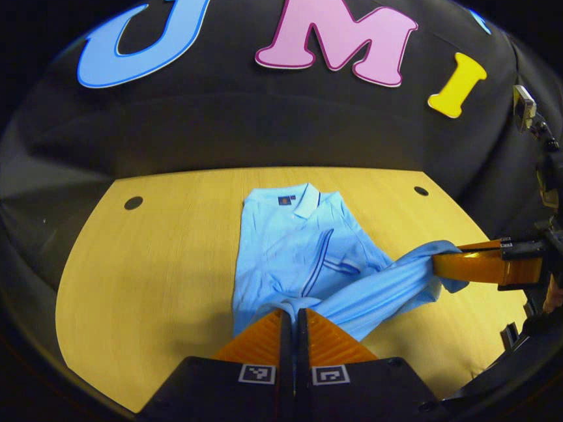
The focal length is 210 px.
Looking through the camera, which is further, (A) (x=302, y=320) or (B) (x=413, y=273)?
(B) (x=413, y=273)

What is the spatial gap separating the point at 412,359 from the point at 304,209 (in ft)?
1.22

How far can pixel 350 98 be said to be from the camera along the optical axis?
15.69 inches

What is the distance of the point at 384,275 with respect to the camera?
0.481ft

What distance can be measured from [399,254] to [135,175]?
0.69 metres

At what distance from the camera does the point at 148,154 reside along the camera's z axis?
17.34 inches

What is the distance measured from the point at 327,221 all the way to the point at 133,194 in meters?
0.48

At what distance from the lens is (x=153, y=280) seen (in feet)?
0.91

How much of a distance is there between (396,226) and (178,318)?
46.1cm

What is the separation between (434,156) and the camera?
0.59 metres

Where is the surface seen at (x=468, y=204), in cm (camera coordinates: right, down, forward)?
(80.8, -4.5, 64.5)

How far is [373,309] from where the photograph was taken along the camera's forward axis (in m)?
0.14

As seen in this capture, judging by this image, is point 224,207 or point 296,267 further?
point 224,207

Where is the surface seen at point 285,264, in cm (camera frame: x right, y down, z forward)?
(0.5, 9.5, 32.0)

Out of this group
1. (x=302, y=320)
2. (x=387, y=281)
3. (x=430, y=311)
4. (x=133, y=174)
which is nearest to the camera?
(x=302, y=320)

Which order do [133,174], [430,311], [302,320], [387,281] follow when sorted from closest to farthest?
[302,320] → [387,281] → [430,311] → [133,174]

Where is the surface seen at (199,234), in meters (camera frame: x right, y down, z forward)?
(-0.151, 0.048, 0.365)

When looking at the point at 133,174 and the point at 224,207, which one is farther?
the point at 133,174

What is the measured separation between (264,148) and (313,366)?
51.1 centimetres

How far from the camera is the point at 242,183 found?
503 millimetres

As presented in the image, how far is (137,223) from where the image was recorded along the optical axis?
0.37 meters

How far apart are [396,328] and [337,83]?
532 millimetres

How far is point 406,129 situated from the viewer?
0.49 metres
